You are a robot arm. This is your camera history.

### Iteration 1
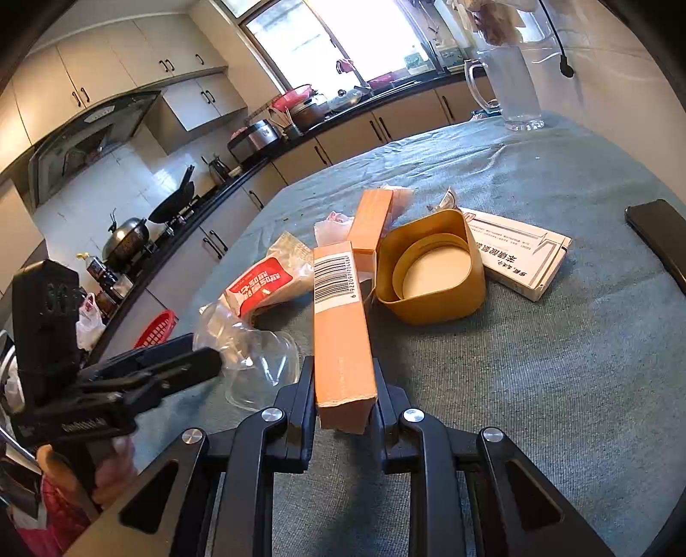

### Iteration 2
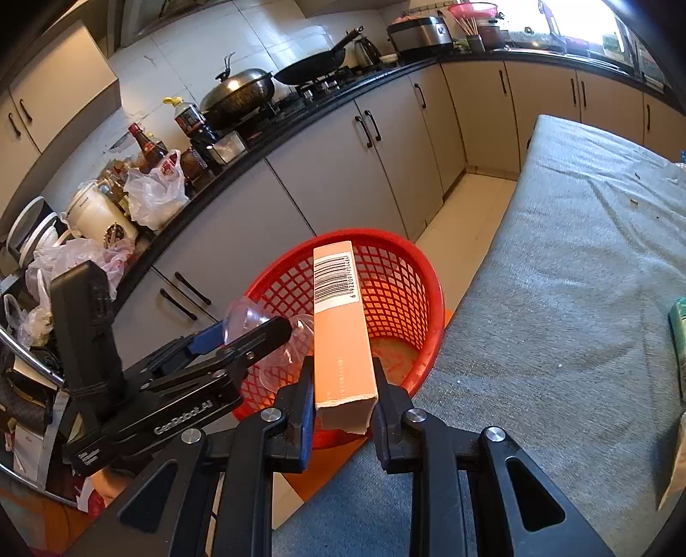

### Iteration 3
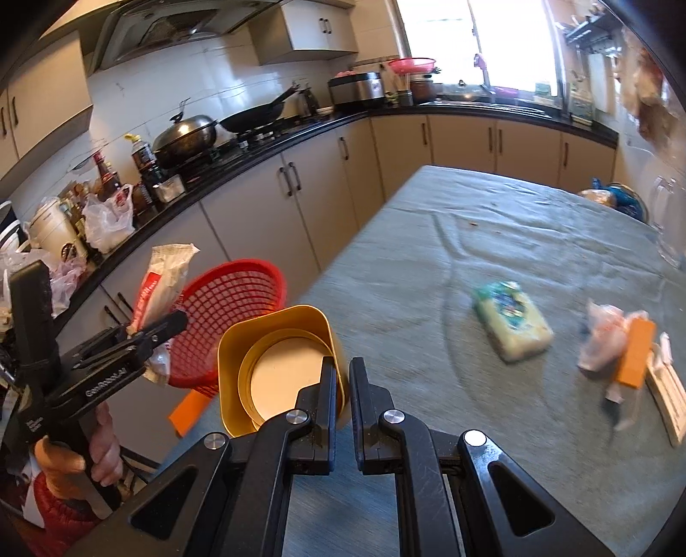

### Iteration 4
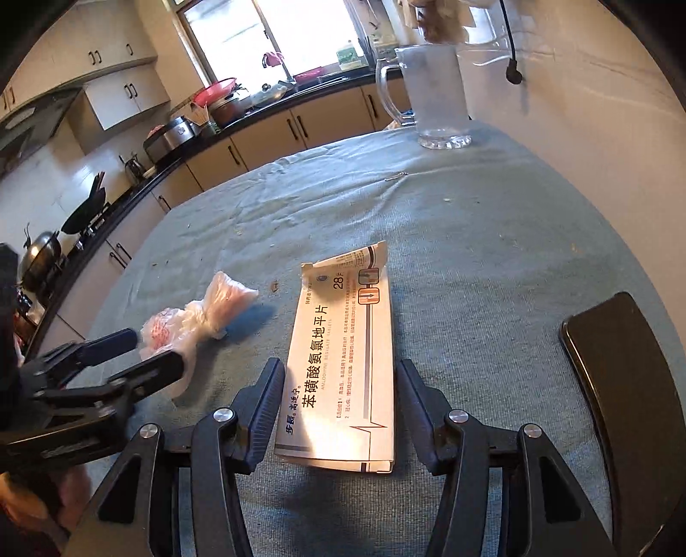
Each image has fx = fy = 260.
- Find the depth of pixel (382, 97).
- around 29.7 centimeters
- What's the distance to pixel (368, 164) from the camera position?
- around 30.8 centimeters
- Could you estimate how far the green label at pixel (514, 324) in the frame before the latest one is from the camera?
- around 18.3 centimeters
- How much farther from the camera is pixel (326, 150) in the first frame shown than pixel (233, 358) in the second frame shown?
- 125.3 centimeters
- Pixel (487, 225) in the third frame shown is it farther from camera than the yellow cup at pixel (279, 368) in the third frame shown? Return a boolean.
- true
